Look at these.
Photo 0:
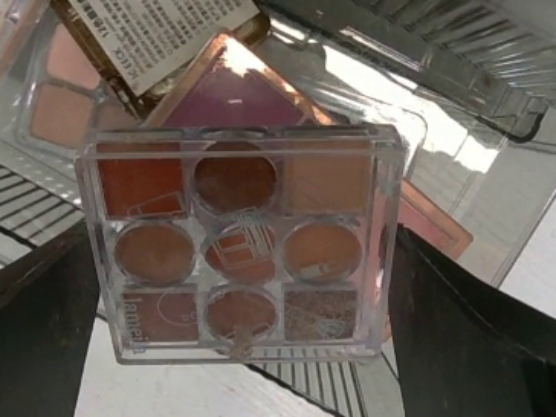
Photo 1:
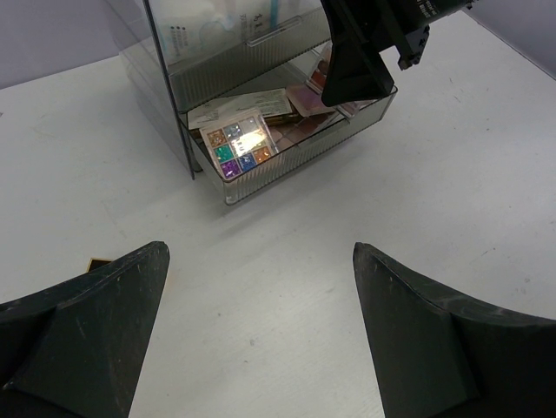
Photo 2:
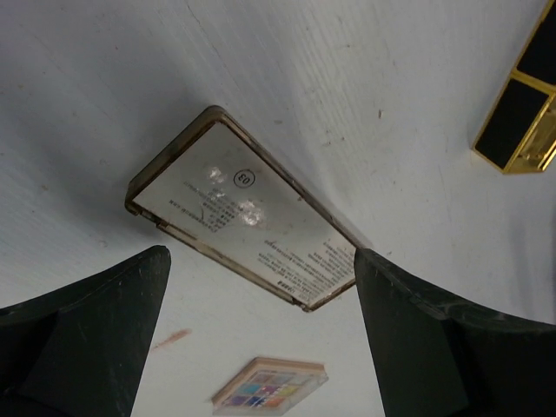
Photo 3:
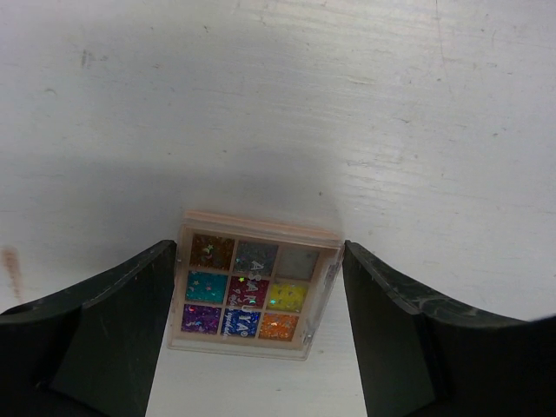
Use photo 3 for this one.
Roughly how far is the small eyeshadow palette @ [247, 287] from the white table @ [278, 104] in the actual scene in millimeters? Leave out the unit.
84
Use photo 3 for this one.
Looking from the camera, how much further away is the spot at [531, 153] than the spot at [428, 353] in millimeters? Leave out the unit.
78
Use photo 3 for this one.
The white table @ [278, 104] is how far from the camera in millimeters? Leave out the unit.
135
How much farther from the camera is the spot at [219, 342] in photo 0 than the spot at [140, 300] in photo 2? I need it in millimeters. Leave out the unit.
40
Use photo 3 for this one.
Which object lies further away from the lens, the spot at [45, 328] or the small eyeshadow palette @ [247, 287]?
small eyeshadow palette @ [247, 287]
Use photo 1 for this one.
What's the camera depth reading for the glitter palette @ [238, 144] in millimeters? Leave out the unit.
376
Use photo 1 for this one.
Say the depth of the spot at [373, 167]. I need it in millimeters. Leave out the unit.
466
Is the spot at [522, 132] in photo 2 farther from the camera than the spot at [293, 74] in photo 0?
No.
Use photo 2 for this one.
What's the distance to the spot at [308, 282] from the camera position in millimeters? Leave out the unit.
185
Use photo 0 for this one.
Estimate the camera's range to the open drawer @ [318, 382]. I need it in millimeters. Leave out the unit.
187
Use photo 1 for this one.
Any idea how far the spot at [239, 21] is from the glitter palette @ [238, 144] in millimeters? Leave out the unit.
120
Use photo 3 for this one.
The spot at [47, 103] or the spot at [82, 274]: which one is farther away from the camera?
spot at [82, 274]
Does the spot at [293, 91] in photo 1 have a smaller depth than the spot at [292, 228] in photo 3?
No.
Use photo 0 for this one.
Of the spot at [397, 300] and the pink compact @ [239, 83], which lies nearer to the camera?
spot at [397, 300]
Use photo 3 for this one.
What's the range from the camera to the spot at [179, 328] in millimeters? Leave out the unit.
173
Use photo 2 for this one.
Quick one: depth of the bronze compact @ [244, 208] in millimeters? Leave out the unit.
142
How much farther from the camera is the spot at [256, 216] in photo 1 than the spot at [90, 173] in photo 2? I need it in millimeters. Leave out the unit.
293
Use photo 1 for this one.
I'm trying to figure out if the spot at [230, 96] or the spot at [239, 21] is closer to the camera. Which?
spot at [239, 21]
